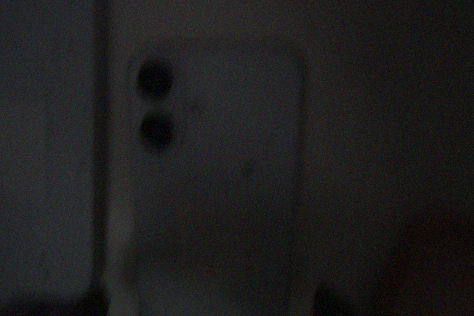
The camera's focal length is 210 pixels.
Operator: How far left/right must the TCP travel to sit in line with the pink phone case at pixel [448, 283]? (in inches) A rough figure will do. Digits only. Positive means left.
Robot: -4
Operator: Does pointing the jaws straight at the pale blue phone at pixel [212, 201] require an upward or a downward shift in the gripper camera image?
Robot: up
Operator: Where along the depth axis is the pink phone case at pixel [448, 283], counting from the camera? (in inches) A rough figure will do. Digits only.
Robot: 4
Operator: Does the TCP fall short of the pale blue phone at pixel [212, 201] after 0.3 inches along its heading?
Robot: Yep.
